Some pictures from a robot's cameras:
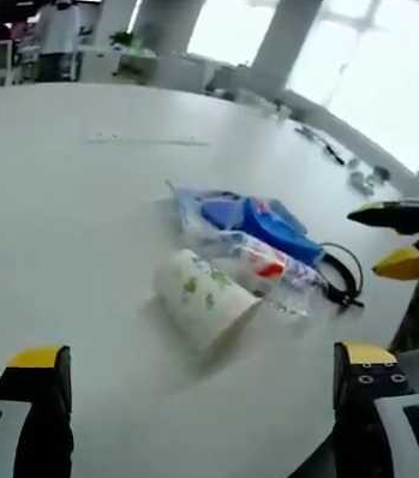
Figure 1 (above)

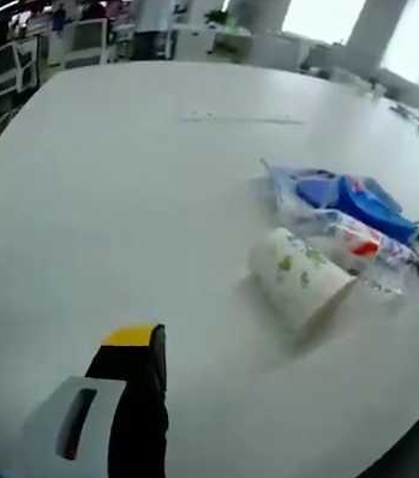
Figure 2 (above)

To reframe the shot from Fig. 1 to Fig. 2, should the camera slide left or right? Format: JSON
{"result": "left"}
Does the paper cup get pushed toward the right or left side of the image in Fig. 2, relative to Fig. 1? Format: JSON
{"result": "right"}
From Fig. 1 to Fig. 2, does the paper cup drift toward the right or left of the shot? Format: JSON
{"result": "right"}
